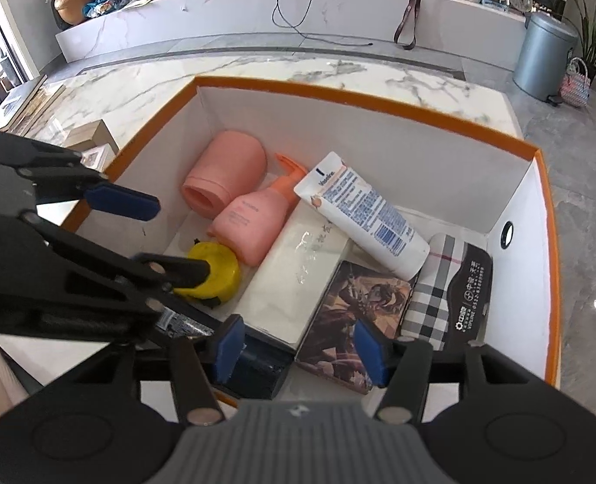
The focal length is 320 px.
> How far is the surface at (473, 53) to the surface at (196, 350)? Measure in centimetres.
179.2 cm
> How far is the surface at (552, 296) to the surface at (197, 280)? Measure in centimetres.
19.6 cm
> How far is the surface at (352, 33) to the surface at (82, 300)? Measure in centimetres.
174.6 cm
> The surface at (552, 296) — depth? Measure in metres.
0.131 m
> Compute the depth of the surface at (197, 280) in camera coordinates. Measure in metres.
0.176 m
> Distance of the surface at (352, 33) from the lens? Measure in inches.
55.3 in
